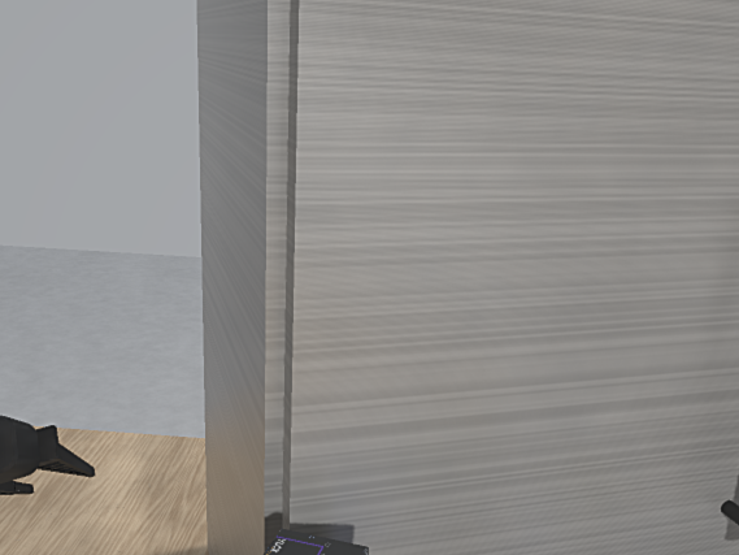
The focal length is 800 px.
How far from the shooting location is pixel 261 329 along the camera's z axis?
32.7cm

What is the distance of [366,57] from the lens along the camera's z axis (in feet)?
0.940

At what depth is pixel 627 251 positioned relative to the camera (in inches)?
13.52

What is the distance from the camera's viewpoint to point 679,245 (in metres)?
0.351

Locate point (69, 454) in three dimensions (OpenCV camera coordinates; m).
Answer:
(-0.176, 0.103, 0.463)

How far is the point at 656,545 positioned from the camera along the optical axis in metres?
0.399

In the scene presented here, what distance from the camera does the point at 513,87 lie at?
1.006 ft

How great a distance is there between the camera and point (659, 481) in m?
0.387

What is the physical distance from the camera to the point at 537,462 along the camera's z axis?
36.1 cm

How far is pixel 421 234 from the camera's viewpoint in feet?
1.023

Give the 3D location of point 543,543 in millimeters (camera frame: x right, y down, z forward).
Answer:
(83, 126, 376)

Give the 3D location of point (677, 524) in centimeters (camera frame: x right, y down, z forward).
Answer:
(15.4, 12.4, 39.9)
